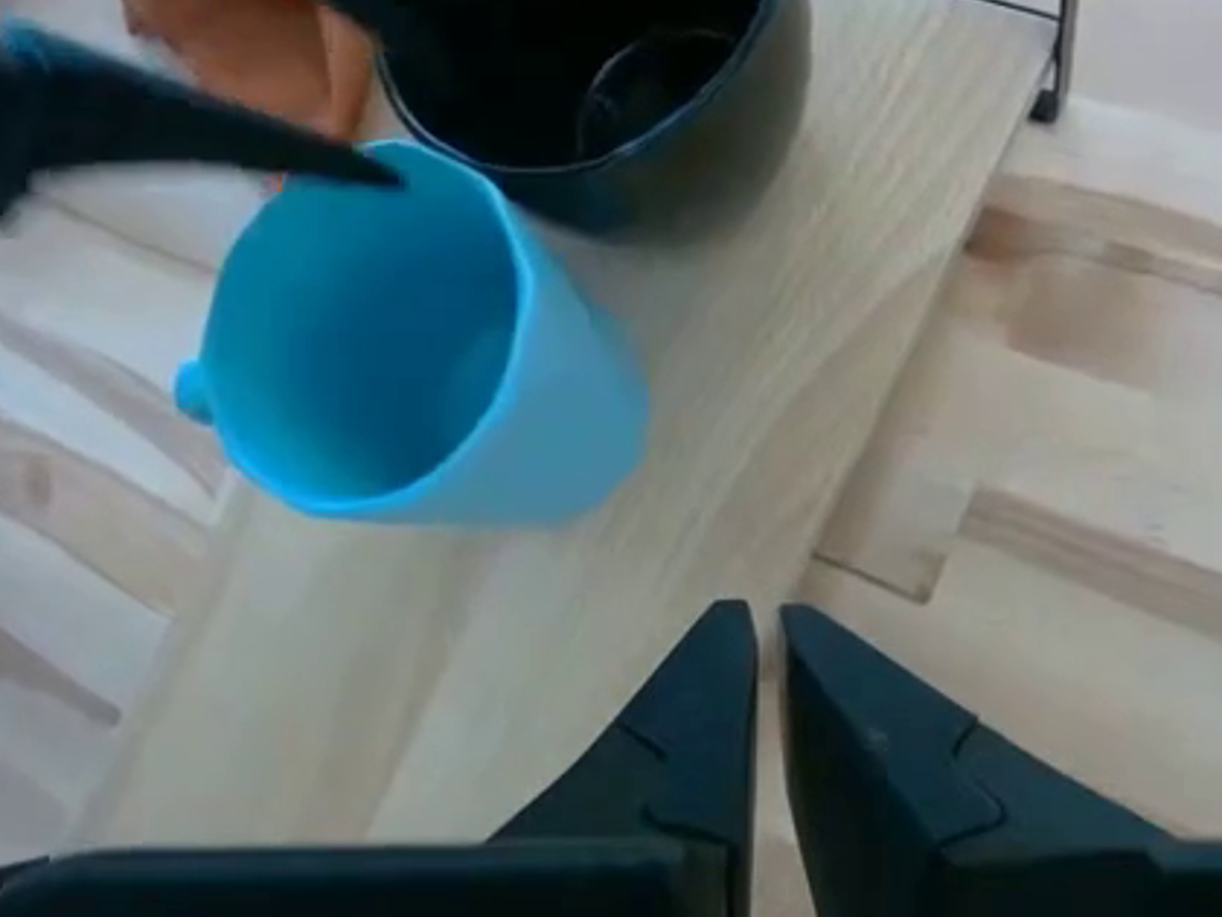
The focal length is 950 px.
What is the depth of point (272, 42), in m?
0.42
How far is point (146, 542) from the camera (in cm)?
40.9
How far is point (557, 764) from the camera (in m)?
0.29
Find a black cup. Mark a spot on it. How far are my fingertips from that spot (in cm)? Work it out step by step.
Where the fingertips would meet: at (791, 645), depth ≈ 10.9 cm
Black cup: at (600, 77), depth ≈ 30.7 cm
Forward = object depth - fingertip depth = 30.7 - 10.9 = 19.8 cm
Right of the fingertips ≈ -4.2 cm
Down from the fingertips ≈ -15.1 cm
Total distance = √(forward² + right² + down²) = √(19.8² + (-4.2)² + (-15.1)²) = 25.3 cm
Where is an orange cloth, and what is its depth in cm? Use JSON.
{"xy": [272, 50], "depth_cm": 42.0}
